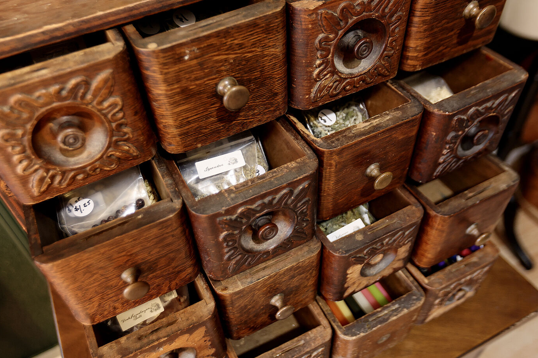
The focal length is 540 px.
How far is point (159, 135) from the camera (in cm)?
39.7
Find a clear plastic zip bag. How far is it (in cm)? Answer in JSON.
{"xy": [104, 201], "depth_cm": 45.0}
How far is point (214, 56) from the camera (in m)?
0.364
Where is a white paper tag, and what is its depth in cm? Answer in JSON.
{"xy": [219, 164], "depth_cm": 45.8}
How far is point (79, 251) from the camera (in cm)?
38.0
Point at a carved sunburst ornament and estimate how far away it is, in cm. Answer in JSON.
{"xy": [72, 129], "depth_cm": 35.4}
